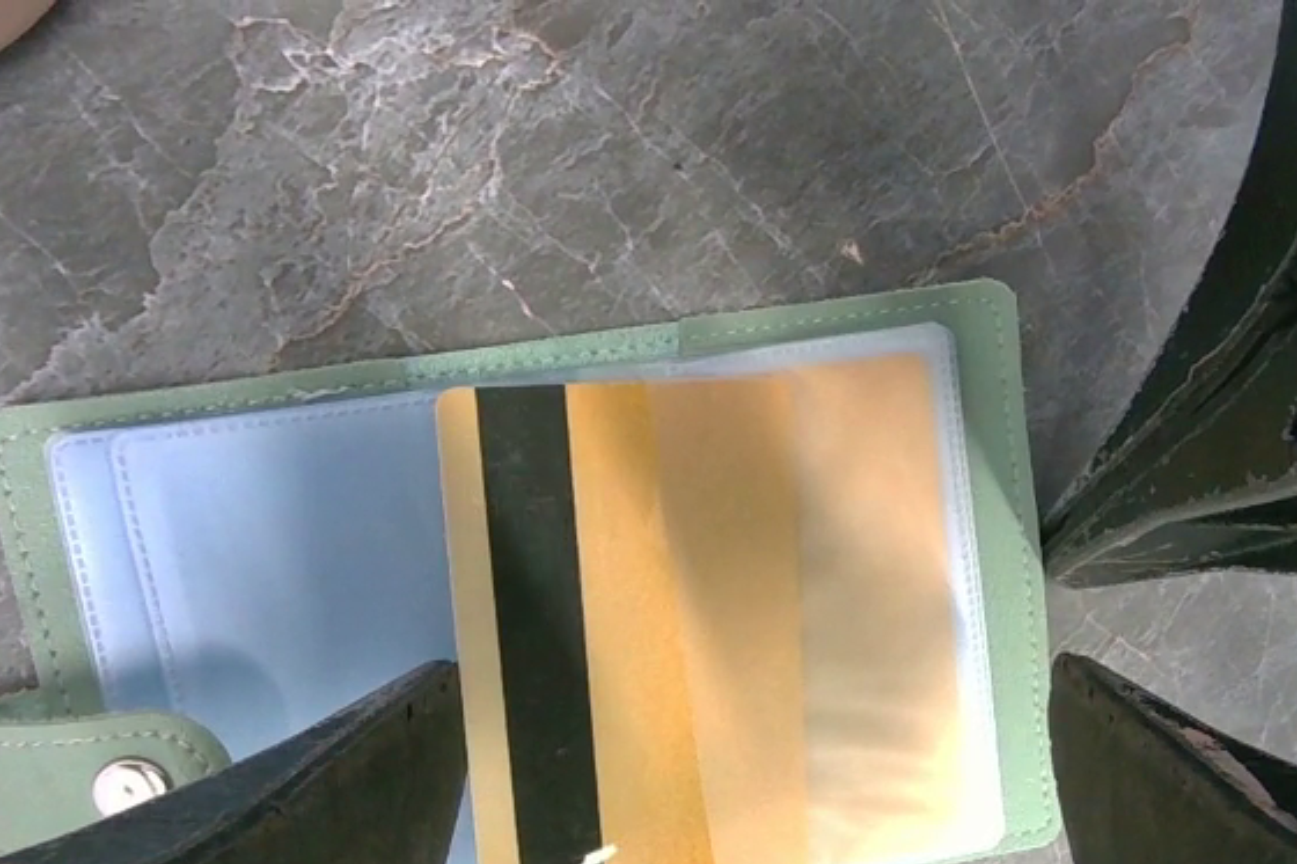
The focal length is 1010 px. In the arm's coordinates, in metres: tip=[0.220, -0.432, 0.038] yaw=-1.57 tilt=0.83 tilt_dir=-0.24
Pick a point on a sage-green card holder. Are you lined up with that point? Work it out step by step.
Sage-green card holder: pixel (128, 473)
Spot straight below the gripper: (734, 666)
Gap right in the picture ≈ -0.090 m
Gap up in the picture ≈ 0.031 m
Picture right, in the arm's axes = (cos(yaw), sin(yaw)) = (cos(-1.57), sin(-1.57)) = (0.001, -1.000)
Picture up, in the arm's axes = (-sin(yaw), cos(yaw)) = (1.000, 0.001)
Move = gap right × picture right + gap up × picture up = -0.090 × (0.001, -1.000) + 0.031 × (1.000, 0.001) = (0.031, 0.090) m
Goal = tip + move = (0.220, -0.432) + (0.031, 0.090) = (0.251, -0.342) m
Distance to move = √(0.031² + 0.090²) = 0.095 m
Lined up (within 0.02 m)? 0.095 ≥ 0.02, so no
